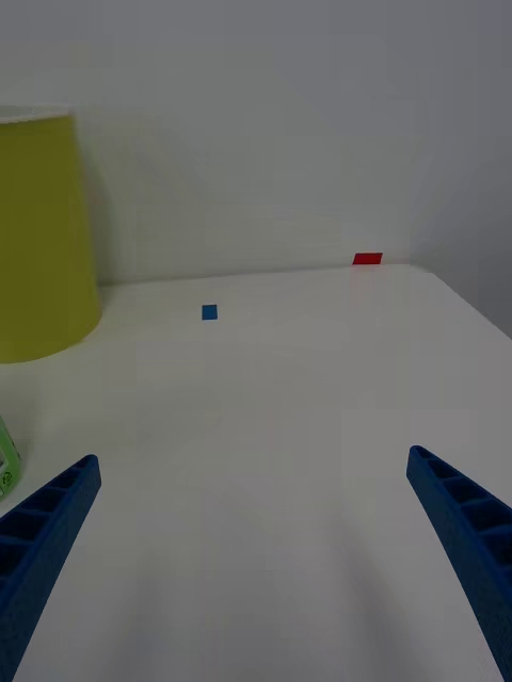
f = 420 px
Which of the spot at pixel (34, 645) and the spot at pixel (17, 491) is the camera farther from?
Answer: the spot at pixel (17, 491)
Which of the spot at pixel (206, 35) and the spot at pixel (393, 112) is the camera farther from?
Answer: the spot at pixel (393, 112)
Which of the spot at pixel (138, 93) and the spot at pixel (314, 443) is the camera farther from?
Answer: the spot at pixel (138, 93)
